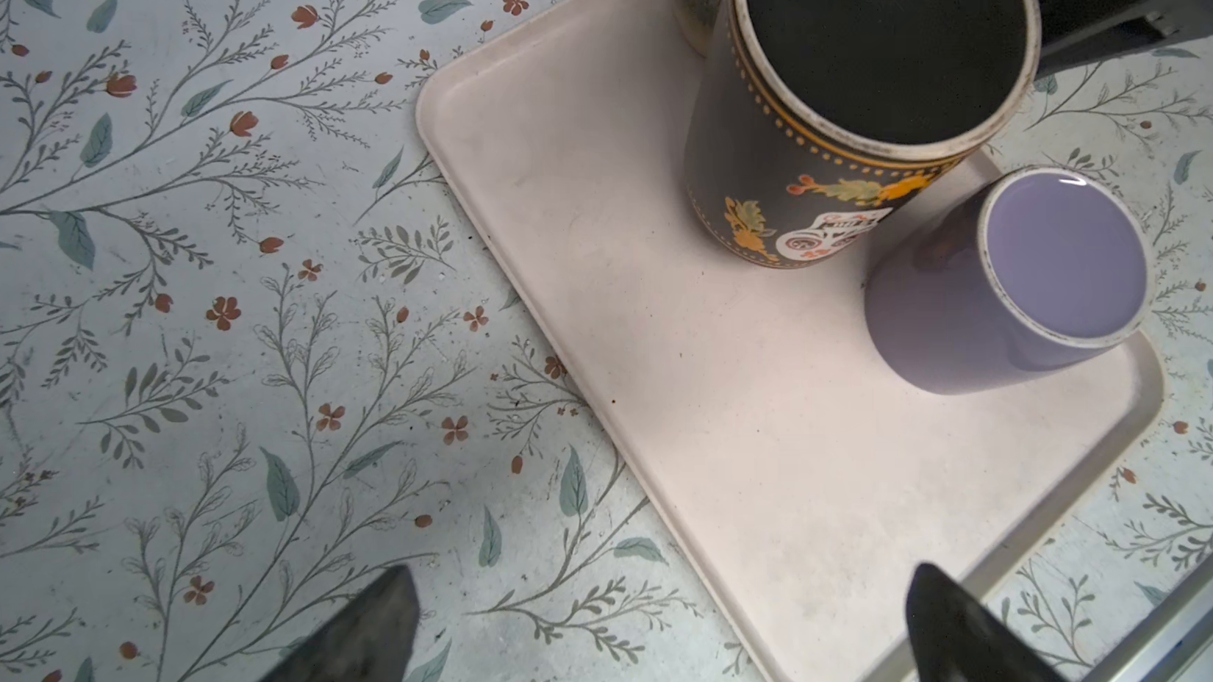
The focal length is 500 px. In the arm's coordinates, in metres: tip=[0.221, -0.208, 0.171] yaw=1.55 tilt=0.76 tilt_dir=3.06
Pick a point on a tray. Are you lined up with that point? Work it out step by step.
Tray: at (814, 474)
Where the gripper would land if lowered vertically: (641, 515)
Gap right in the picture ≈ 0.090 m
Gap up in the picture ≈ 0.018 m
Picture right, in the arm's axes = (cos(yaw), sin(yaw)) = (cos(1.55), sin(1.55)) = (0.021, 1.000)
Picture up, in the arm's axes = (-sin(yaw), cos(yaw)) = (-1.000, 0.021)
Move = gap right · picture right + gap up · picture up = 0.090 · (0.021, 1.000) + 0.018 · (-1.000, 0.021) = (-0.016, 0.090) m
Target = tip + move = (0.221, -0.208) + (-0.016, 0.090) = (0.205, -0.118) m
Distance to move = √((-0.016)² + 0.090²) = 0.091 m
Lined up (within 0.02 m)? 0.091 ≥ 0.02, so no
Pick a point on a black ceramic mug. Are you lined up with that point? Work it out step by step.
Black ceramic mug: at (878, 33)
Where the gripper would land if lowered vertically: (641, 515)
Gap right in the picture ≈ 0.074 m
Gap up in the picture ≈ 0.149 m
Picture right, in the arm's axes = (cos(yaw), sin(yaw)) = (cos(1.55), sin(1.55)) = (0.021, 1.000)
Picture up, in the arm's axes = (-sin(yaw), cos(yaw)) = (-1.000, 0.021)
Move = gap right · picture right + gap up · picture up = 0.074 · (0.021, 1.000) + 0.149 · (-1.000, 0.021) = (-0.147, 0.077) m
Target = tip + move = (0.221, -0.208) + (-0.147, 0.077) = (0.074, -0.131) m
Distance to move = √((-0.147)² + 0.077²) = 0.166 m
Lined up (within 0.02 m)? 0.166 ≥ 0.02, so no
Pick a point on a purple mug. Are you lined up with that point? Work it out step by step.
Purple mug: at (1015, 290)
Where the gripper would land if lowered vertically: (641, 515)
Gap right in the picture ≈ 0.145 m
Gap up in the picture ≈ 0.083 m
Picture right, in the arm's axes = (cos(yaw), sin(yaw)) = (cos(1.55), sin(1.55)) = (0.021, 1.000)
Picture up, in the arm's axes = (-sin(yaw), cos(yaw)) = (-1.000, 0.021)
Move = gap right · picture right + gap up · picture up = 0.145 · (0.021, 1.000) + 0.083 · (-1.000, 0.021) = (-0.080, 0.147) m
Target = tip + move = (0.221, -0.208) + (-0.080, 0.147) = (0.141, -0.061) m
Distance to move = √((-0.080)² + 0.147²) = 0.167 m
Lined up (within 0.02 m)? 0.167 ≥ 0.02, so no
